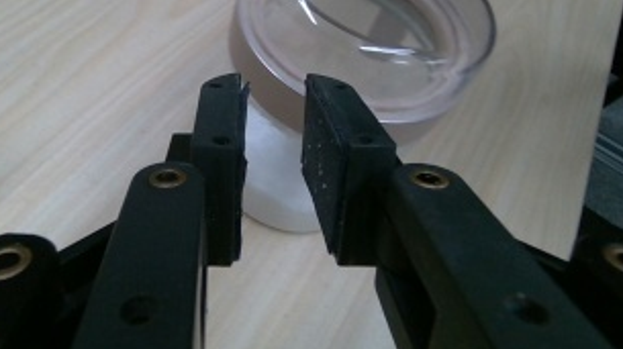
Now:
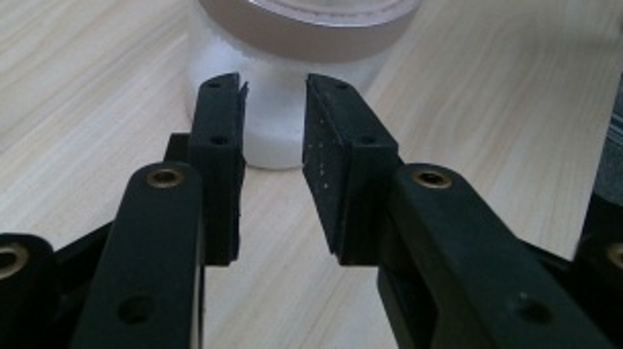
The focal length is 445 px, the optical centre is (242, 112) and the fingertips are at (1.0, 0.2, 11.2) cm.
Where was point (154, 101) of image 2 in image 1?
[152, 145]
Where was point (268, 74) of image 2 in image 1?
[287, 147]
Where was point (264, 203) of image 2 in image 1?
[264, 250]
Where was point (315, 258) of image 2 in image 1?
[319, 303]
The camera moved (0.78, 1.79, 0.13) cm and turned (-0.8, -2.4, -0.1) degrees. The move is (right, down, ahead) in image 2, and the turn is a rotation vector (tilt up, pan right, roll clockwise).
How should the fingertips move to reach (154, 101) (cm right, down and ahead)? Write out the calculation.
Same point in image 1: (152, 145)
Lens distortion: small
Without the rotation = (152, 145) rotated by (0.8, 2.4, 0.1) degrees = (171, 138)
Shift in y = 138 - 101 = 37 px
Pixels from centre = 138 - 112 = 26 px
Depth = (focal length * move down - pixels from centre * move ahead) / shift = (445 * 1.79 - 26 * 0.13) / 37 = (796.55 - 3.38) / 37 = 793.17 / 37 = 21.4 cm
Right of the camera = (x - centre x) * depth / focal length = (154 - 242) * 21.4 / 445 = -4.2 cm
Down from the camera = (y - centre y) * depth / focal length = (101 - 112) * 21.4 / 445 = -0.5 cm
From the fingertips = (right, down, depth) - fingertips = (-4.2, -0.5, 21.4) - (1.0, 0.2, 11.2) = (-5.2, -0.7, 10.2) cm
Would closing now pinch that exact spot? no
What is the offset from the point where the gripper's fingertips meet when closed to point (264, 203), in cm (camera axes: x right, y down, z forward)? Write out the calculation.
Same point in image 1: (264, 250)
Lens distortion: small
Without the rotation = (264, 250) rotated by (0.8, 2.4, 0.1) degrees = (282, 244)
Shift in y = 244 - 203 = 41 px
Pixels from centre = 244 - 112 = 132 px
Depth = (focal length * move down - pixels from centre * move ahead) / shift = (445 * 1.79 - 132 * 0.13) / 41 = (796.55 - 17.16) / 41 = 779.39 / 41 = 19.0 cm
Right of the camera = (x - centre x) * depth / focal length = (264 - 242) * 19.0 / 445 = 0.9 cm
Down from the camera = (y - centre y) * depth / focal length = (203 - 112) * 19.0 / 445 = 3.9 cm
From the fingertips = (right, down, depth) - fingertips = (0.9, 3.9, 19.0) - (1.0, 0.2, 11.2) = (-0.1, 3.7, 7.8) cm
Would closing now pinch that exact spot? no
